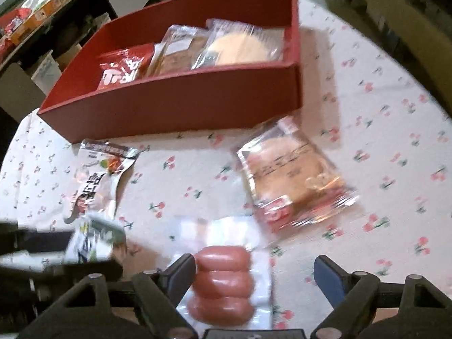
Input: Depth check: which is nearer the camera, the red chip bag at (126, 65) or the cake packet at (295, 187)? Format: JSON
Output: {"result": "cake packet"}
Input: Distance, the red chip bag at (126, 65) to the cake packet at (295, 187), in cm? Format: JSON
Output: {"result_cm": 23.7}
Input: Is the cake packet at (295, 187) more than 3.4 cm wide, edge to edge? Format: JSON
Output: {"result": true}
